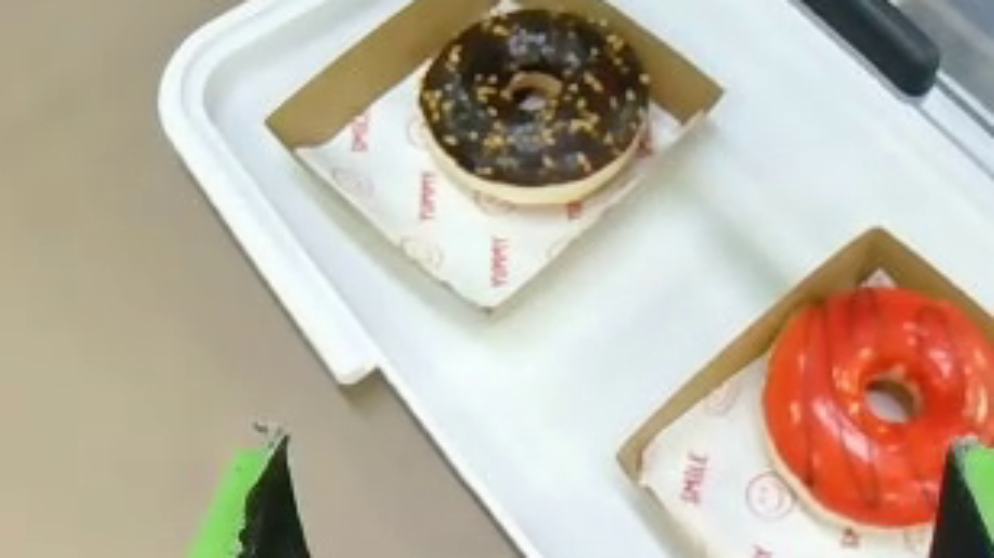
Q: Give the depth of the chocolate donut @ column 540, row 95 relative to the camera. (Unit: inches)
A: Its depth is about 18.9 inches.
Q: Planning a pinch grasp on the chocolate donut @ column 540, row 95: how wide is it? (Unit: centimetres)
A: 9.2 centimetres, roughly.
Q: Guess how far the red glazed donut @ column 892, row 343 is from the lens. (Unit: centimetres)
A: The depth is 40.8 centimetres.
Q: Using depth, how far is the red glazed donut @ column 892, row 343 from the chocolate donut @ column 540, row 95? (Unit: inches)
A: 6.9 inches or so.
